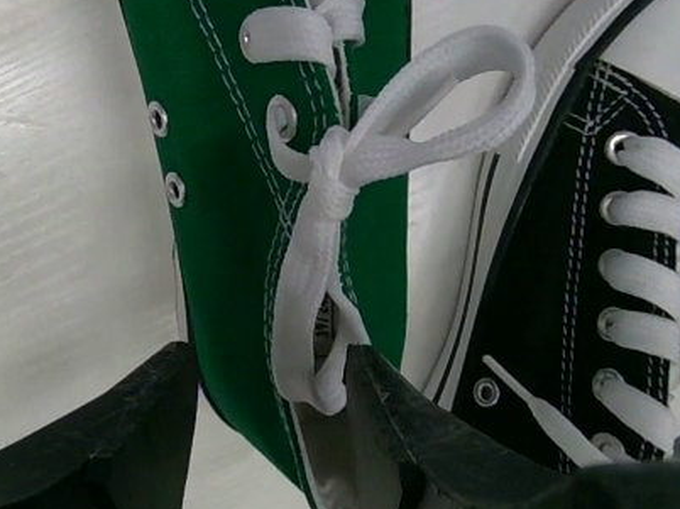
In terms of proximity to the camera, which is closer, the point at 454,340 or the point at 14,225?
the point at 14,225

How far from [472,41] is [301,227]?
44 millimetres

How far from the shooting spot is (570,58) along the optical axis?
0.202m

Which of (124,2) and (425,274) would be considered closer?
(124,2)

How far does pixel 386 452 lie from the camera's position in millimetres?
86

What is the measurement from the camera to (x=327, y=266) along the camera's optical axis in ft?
0.416

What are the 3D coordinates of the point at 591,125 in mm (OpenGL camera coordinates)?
(72, 37, -198)

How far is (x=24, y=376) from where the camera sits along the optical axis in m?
0.199

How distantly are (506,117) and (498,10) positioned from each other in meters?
0.125

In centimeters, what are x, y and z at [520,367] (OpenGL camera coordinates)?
(5.4, -3.4, -20.1)

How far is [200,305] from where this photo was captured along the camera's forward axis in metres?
0.165

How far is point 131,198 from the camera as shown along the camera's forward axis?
0.197 metres

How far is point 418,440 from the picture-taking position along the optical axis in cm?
8.9

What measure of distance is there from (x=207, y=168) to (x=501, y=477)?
10.1cm

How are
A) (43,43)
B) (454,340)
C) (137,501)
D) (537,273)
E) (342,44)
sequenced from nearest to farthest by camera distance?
(137,501)
(342,44)
(43,43)
(537,273)
(454,340)

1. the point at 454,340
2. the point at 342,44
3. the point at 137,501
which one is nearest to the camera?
the point at 137,501

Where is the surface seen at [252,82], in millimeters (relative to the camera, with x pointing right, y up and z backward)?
(-18, 35, -137)

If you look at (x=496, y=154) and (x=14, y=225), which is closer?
(x=14, y=225)

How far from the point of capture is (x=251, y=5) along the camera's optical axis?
132mm

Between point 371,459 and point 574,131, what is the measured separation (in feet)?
0.443

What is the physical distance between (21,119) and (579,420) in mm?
179

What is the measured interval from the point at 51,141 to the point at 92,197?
0.019m

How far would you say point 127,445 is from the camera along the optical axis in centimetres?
8.8
